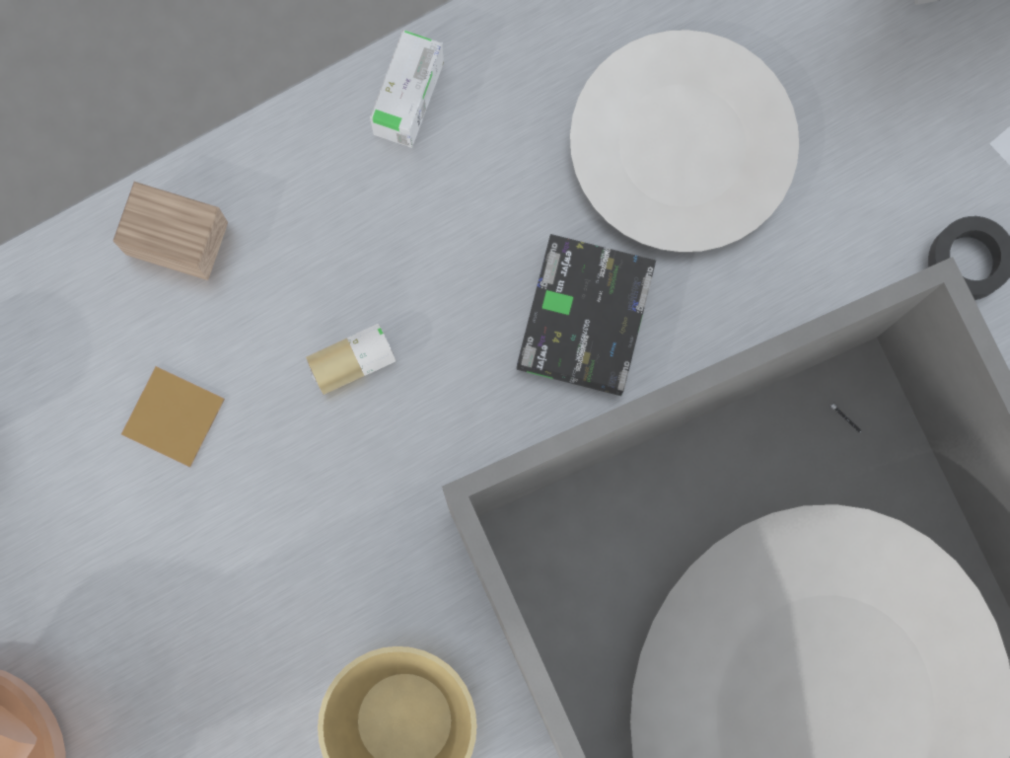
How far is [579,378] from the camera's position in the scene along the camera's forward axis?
1082 mm

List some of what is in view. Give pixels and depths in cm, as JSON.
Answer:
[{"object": "box", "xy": [407, 89], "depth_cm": 109.5}]

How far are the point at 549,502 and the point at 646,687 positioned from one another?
12.8 centimetres

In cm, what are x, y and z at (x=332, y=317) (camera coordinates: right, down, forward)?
(-10.8, -3.9, 111.2)

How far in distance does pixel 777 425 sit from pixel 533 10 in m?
0.311

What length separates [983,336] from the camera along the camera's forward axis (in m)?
0.940

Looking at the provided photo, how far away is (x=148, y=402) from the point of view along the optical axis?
3.605 ft

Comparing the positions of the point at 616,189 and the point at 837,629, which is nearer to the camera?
the point at 837,629

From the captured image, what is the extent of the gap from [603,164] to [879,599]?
32.4 centimetres

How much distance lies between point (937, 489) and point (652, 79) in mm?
315

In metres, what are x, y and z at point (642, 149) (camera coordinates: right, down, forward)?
(0.088, -0.146, 1.126)

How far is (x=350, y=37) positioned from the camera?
212.1 cm

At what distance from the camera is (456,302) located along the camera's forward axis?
1114 mm

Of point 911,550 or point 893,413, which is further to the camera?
point 893,413

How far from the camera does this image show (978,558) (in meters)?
1.088

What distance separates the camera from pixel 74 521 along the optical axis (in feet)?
3.580

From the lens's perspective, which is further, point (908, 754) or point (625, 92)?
point (625, 92)

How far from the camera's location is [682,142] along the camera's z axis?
112.7 cm
